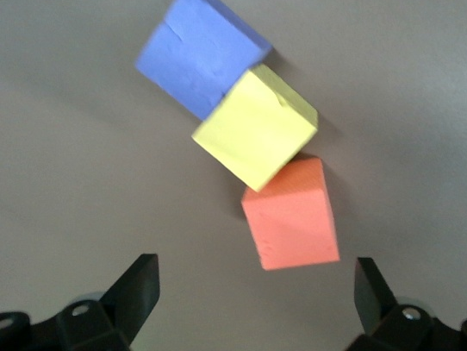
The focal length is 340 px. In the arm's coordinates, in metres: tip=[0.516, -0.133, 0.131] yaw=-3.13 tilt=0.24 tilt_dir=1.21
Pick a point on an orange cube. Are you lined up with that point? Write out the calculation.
Orange cube: at (290, 216)
Going straight down, the gripper lands at: (273, 200)
Gap right in the image ≈ 0.012 m
Gap up in the image ≈ -0.013 m
Image right, in the arm's axes = (cos(yaw), sin(yaw)) = (cos(-3.13), sin(-3.13)) = (-1.000, -0.012)
Image up, in the arm's axes = (-sin(yaw), cos(yaw)) = (0.012, -1.000)
Move = gap right × image right + gap up × image up = 0.012 × (-1.000, -0.012) + (-0.013) × (0.012, -1.000) = (-0.012, 0.013) m
Goal = tip + move = (0.516, -0.133) + (-0.012, 0.013) = (0.504, -0.120) m
Distance to move = √((-0.012)² + 0.013²) = 0.018 m
Lined up (within 0.02 m)? 0.018 < 0.02, so yes
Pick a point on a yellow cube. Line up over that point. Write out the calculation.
Yellow cube: at (256, 126)
Going straight down, the gripper lands at: (273, 200)
Gap right in the image ≈ -0.010 m
Gap up in the image ≈ 0.054 m
Image right, in the arm's axes = (cos(yaw), sin(yaw)) = (cos(-3.13), sin(-3.13)) = (-1.000, -0.012)
Image up, in the arm's axes = (-sin(yaw), cos(yaw)) = (0.012, -1.000)
Move = gap right × image right + gap up × image up = -0.010 × (-1.000, -0.012) + 0.054 × (0.012, -1.000) = (0.011, -0.054) m
Goal = tip + move = (0.516, -0.133) + (0.011, -0.054) = (0.527, -0.187) m
Distance to move = √(0.011² + (-0.054)²) = 0.055 m
Lined up before moving (within 0.02 m)? 0.055 ≥ 0.02, so no
